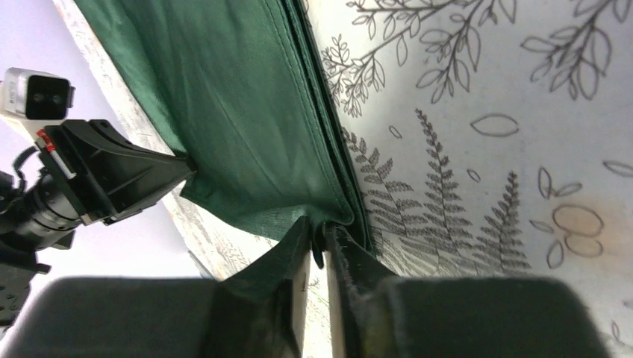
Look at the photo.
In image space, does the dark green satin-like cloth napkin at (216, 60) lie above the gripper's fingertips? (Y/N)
Y
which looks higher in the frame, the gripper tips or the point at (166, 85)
the point at (166, 85)
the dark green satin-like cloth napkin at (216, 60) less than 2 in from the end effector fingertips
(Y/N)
N
